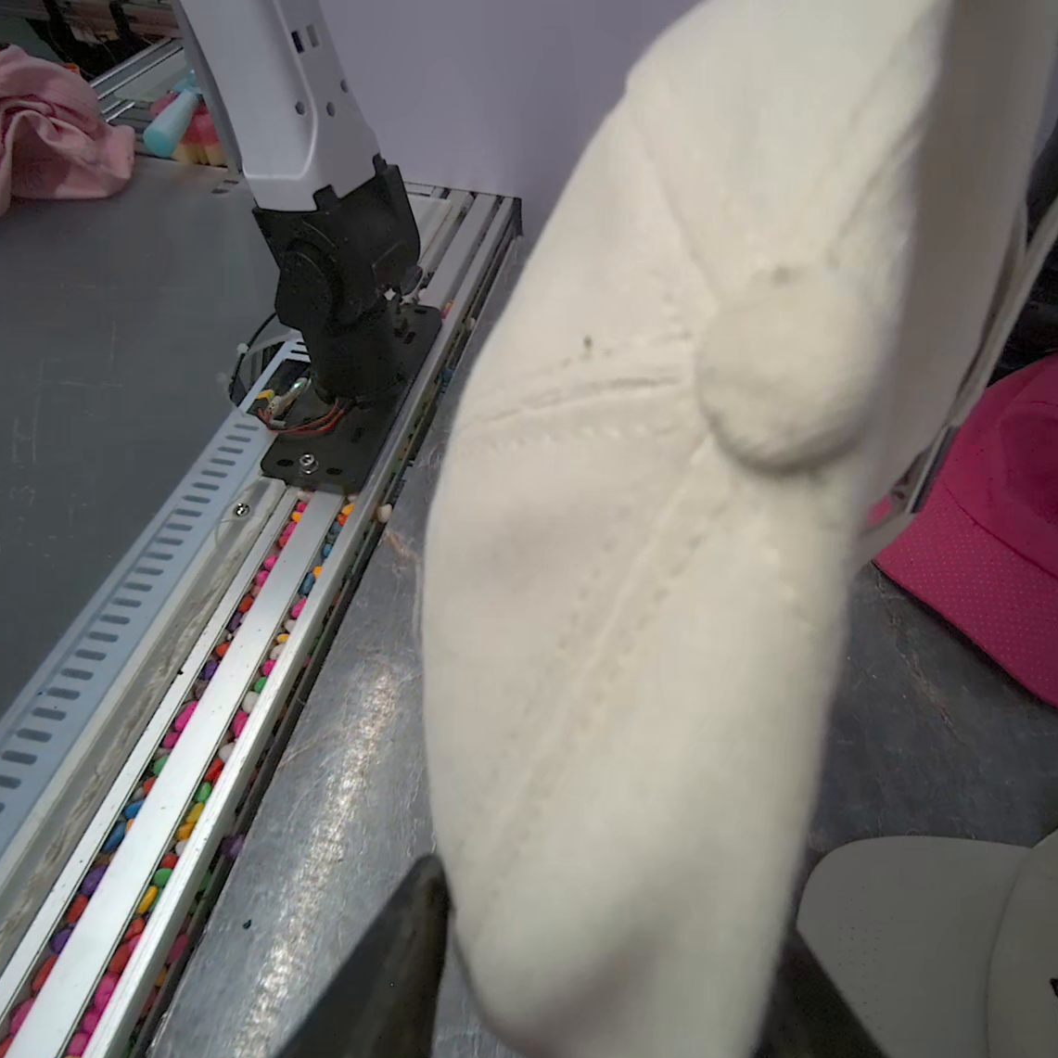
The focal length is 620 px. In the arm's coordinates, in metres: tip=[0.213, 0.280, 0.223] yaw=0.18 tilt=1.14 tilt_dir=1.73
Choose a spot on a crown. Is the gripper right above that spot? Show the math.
Crown: at (643, 578)
Where the gripper would land: (549, 1011)
Offset right in the picture: about 0.004 m
Offset up in the picture: about 0.016 m
Picture right, in the arm's axes = (cos(yaw), sin(yaw)) = (cos(0.18), sin(0.18)) = (0.984, 0.179)
Picture up, in the arm's axes = (-sin(yaw), cos(yaw)) = (-0.179, 0.984)
Move = offset right * picture right + offset up * picture up = 0.004 * (0.984, 0.179) + 0.016 * (-0.179, 0.984) = (0.001, 0.016) m
Goal = tip + move = (0.213, 0.280) + (0.001, 0.016) = (0.214, 0.296) m
Length of the move = sqrt(0.001^2 + 0.016^2) = 0.016 m
Lined up (within 0.02 m)? 0.016 < 0.02, so yes
